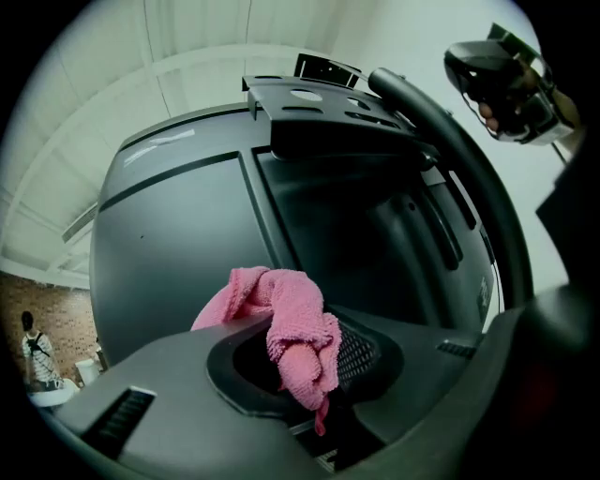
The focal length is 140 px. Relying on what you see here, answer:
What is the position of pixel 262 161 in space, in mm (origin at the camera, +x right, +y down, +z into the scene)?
(-50, -100, 167)

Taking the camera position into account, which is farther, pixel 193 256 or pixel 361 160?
pixel 361 160

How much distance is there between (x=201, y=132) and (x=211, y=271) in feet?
0.724

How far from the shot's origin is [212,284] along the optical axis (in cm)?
11.5

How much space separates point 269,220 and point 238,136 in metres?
0.153

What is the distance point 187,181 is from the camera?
13.9 cm

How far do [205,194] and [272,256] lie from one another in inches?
4.15

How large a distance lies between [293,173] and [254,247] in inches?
4.14

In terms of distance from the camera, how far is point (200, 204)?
0.135m

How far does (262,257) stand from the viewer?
0.437 ft

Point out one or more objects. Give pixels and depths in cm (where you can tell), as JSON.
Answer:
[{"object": "cloth", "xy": [291, 319]}, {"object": "screen", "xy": [169, 252], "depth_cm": 11.3}]

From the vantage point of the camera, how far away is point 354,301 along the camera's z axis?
138 millimetres

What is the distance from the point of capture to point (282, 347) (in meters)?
0.079

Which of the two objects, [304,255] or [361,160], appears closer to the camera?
[304,255]

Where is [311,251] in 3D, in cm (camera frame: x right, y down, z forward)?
(1.1, 1.4, 14.5)

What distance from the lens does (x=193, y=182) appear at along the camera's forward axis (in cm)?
14.1

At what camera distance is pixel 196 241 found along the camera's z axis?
0.123 meters
